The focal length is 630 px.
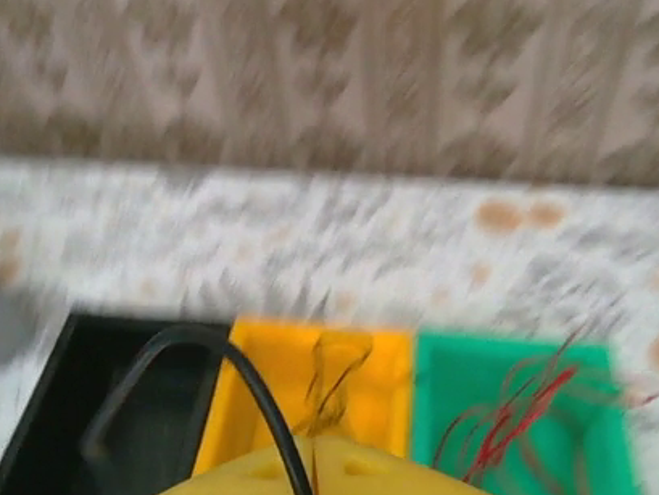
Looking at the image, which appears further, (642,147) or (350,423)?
(642,147)

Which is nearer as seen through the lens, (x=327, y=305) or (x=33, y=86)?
(x=327, y=305)

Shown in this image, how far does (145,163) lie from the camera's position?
682 millimetres

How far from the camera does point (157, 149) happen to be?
2.169 ft

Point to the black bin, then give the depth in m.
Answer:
[44,473], 0.402 m

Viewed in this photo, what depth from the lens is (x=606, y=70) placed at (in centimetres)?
50.0

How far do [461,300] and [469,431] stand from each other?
11.5 cm

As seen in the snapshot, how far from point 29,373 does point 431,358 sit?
0.324m

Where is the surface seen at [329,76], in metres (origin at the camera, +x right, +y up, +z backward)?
(0.000, 0.151, -0.553)

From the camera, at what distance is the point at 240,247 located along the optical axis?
57.0 centimetres

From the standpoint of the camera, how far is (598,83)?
510mm

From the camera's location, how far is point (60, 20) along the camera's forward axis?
0.559 m

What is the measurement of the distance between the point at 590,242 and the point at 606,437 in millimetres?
224

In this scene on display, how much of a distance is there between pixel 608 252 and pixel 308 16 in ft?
1.044

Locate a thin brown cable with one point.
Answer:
(332, 382)

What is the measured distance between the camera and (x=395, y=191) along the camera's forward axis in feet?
1.972

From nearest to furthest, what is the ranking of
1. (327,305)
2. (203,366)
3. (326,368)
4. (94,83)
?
(326,368) < (203,366) < (327,305) < (94,83)

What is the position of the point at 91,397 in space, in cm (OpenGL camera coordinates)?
(-17.4, -10.9, -45.4)

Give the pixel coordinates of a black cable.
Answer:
[269,410]

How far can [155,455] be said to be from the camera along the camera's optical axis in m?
0.447
